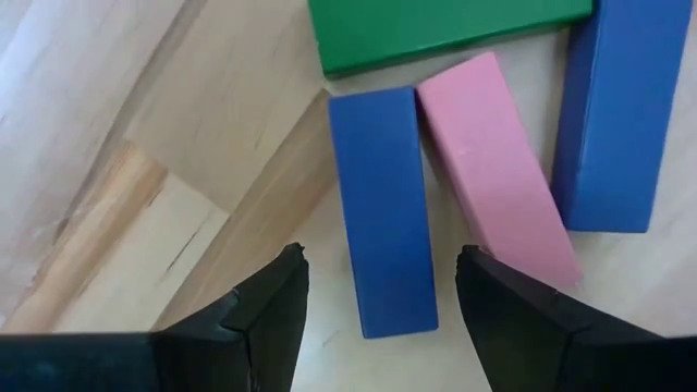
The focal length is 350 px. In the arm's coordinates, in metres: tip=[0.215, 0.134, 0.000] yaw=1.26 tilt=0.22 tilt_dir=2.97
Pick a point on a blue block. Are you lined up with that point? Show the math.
Blue block: pixel (380, 207)
Going straight down, the gripper lands at: (384, 260)
Offset right in the picture ≈ -0.001 m
Offset up in the picture ≈ 0.017 m
Picture right, in the arm's axes = (cos(yaw), sin(yaw)) = (cos(1.26), sin(1.26)) = (0.306, 0.952)
Picture up, in the arm's axes = (-sin(yaw), cos(yaw)) = (-0.952, 0.306)
Move = offset right × picture right + offset up × picture up = -0.001 × (0.306, 0.952) + 0.017 × (-0.952, 0.306) = (-0.016, 0.004) m
Target = tip + move = (0.215, 0.134) + (-0.016, 0.004) = (0.199, 0.138) m
Length of the move = √((-0.016)² + 0.004²) = 0.016 m
Lined up (within 0.02 m)? 0.016 < 0.02, so yes
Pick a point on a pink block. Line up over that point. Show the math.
Pink block: pixel (496, 163)
Going straight down, the gripper lands at: (384, 260)
Offset right in the picture ≈ 0.031 m
Offset up in the picture ≈ 0.030 m
Picture right, in the arm's axes = (cos(yaw), sin(yaw)) = (cos(1.26), sin(1.26)) = (0.306, 0.952)
Picture up, in the arm's axes = (-sin(yaw), cos(yaw)) = (-0.952, 0.306)
Move = offset right × picture right + offset up × picture up = 0.031 × (0.306, 0.952) + 0.030 × (-0.952, 0.306) = (-0.019, 0.039) m
Target = tip + move = (0.215, 0.134) + (-0.019, 0.039) = (0.196, 0.173) m
Length of the move = √((-0.019)² + 0.039²) = 0.043 m
Lined up before moving (within 0.02 m)? 0.043 ≥ 0.02, so no
